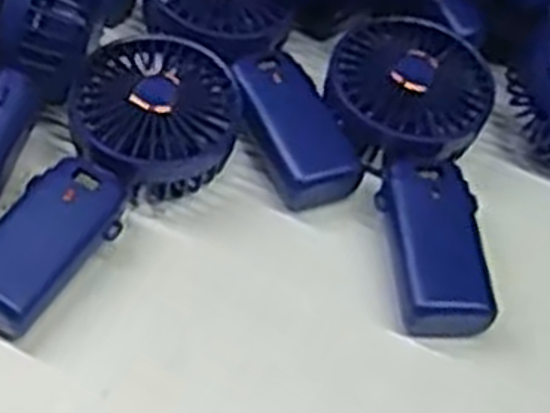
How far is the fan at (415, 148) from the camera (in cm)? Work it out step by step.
Edges: (409, 15), (411, 336)
True size ≈ 16.7 cm
Size in the image = √((411 - 409)² + (336 - 15)²) = 321 px
Focal length ≈ 1110 px
Depth = focal length · true size / size in the image = 1110 · 16.7 / 321 = 57.7 cm
